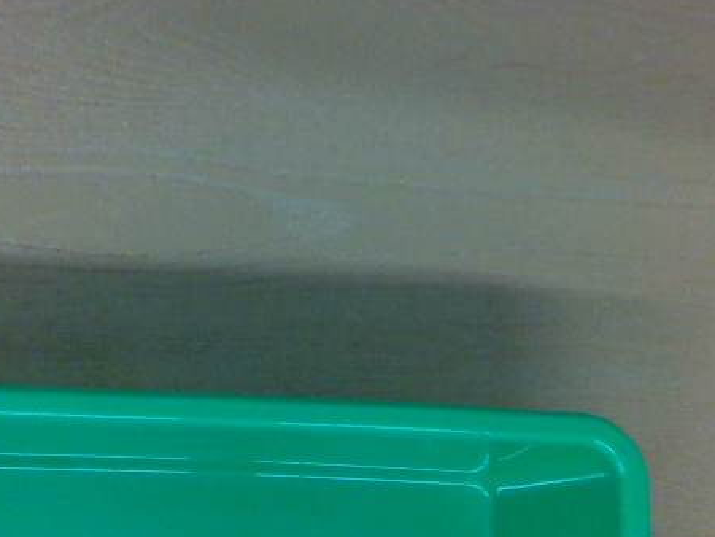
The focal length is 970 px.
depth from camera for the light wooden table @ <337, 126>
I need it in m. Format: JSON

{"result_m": 0.517}

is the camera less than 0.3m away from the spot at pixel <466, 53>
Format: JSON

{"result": false}

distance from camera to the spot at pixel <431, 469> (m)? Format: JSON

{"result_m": 0.486}

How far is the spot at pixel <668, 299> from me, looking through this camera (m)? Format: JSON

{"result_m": 0.518}

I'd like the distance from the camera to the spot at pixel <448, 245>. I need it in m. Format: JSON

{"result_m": 0.511}

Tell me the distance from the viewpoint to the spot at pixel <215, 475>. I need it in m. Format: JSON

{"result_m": 0.478}

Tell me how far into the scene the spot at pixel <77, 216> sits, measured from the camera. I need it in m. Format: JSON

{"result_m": 0.496}

